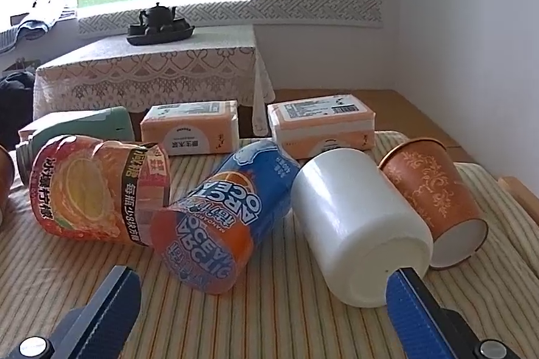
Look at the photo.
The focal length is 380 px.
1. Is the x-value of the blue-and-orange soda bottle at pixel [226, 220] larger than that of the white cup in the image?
No
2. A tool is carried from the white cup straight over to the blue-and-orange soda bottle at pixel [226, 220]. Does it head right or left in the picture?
Left
